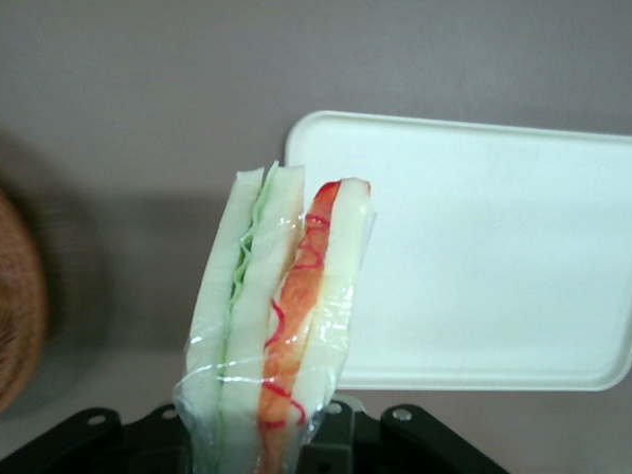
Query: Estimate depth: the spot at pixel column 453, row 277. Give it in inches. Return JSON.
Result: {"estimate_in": 15.8}
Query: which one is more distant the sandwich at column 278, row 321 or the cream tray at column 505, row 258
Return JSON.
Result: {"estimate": "cream tray"}
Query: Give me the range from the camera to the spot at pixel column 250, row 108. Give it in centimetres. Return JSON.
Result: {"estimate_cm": 35.3}
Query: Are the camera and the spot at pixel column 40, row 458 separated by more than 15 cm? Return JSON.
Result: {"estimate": false}
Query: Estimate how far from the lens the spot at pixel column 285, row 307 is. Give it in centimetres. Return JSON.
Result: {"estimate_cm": 11.7}
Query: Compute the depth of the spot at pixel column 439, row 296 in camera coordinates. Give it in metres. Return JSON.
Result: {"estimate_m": 0.405}
